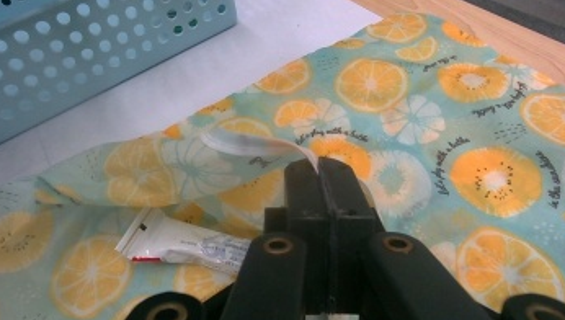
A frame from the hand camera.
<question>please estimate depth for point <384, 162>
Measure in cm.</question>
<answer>22.7 cm</answer>
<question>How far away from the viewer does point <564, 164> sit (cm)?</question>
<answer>20.2 cm</answer>
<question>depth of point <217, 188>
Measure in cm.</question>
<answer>19.4 cm</answer>
